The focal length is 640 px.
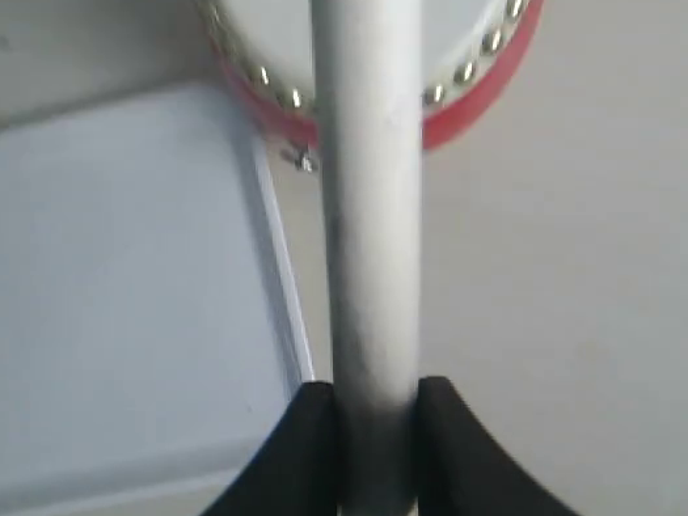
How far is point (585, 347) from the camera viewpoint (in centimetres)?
32.4

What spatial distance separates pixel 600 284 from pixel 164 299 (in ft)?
0.74

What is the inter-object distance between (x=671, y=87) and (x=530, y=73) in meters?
0.07

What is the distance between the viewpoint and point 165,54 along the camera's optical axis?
1.087 ft

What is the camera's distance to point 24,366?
0.36 meters

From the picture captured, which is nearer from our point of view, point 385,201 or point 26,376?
point 385,201

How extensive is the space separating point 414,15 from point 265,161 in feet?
0.83

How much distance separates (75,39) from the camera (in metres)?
0.34

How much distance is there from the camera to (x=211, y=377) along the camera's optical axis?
1.144 ft

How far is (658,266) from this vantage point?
31.6 cm

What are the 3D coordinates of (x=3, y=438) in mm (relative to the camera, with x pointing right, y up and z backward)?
(-187, -99, -365)

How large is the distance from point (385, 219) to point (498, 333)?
0.25 meters

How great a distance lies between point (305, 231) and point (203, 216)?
5.4 cm

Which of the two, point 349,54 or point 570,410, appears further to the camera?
point 570,410

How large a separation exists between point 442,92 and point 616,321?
0.17 m

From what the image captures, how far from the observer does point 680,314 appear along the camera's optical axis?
0.32 m

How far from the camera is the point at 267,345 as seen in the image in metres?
0.34

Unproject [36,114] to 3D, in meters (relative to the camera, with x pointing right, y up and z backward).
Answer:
(-0.161, 0.075, -0.344)

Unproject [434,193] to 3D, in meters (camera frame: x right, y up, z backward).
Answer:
(0.046, 0.033, -0.326)

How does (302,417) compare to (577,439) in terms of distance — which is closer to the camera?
(302,417)

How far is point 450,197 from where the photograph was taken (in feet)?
1.06
